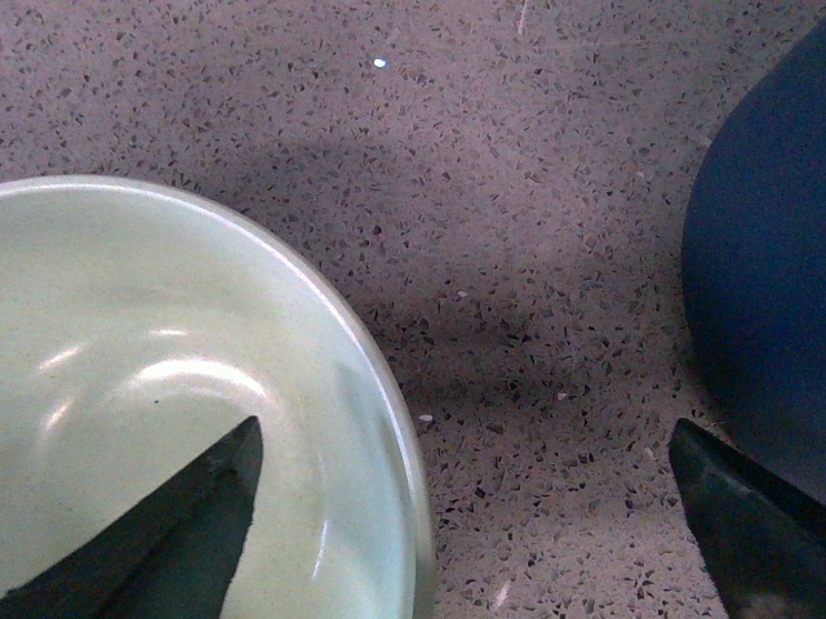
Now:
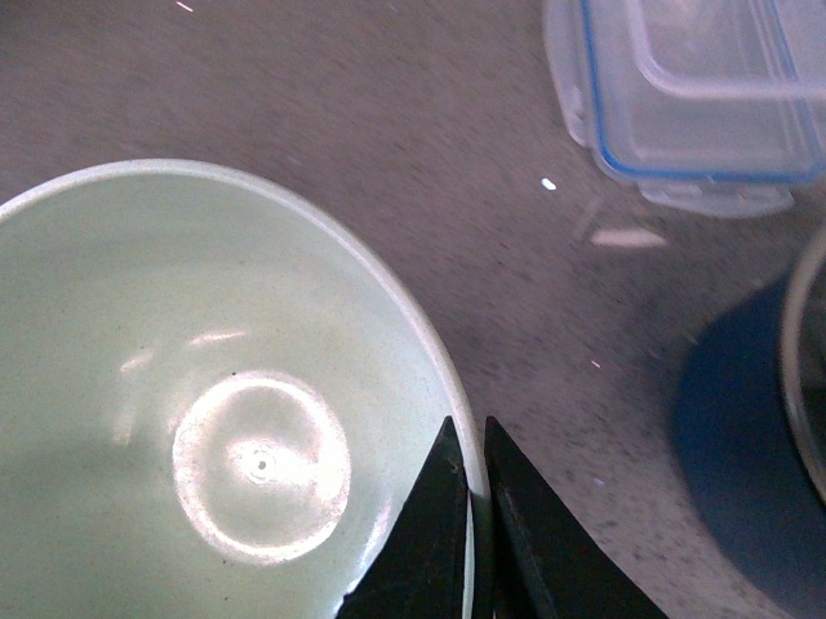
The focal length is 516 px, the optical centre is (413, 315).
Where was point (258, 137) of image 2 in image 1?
out of view
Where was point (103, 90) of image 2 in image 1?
out of view
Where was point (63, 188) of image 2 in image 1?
moved
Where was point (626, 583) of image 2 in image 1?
on the gripper
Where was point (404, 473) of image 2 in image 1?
moved
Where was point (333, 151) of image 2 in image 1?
out of view
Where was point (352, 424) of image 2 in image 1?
moved
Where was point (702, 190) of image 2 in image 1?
out of view
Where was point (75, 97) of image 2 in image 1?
out of view
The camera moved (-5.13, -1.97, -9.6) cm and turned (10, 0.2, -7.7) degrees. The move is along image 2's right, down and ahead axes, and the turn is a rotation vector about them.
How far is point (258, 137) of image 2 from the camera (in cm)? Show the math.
In image 1: out of view, so can't triangulate
Depth by eye ≈ 28.1 cm
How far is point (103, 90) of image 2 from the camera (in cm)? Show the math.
In image 1: out of view, so can't triangulate
Depth by eye ≈ 29.0 cm
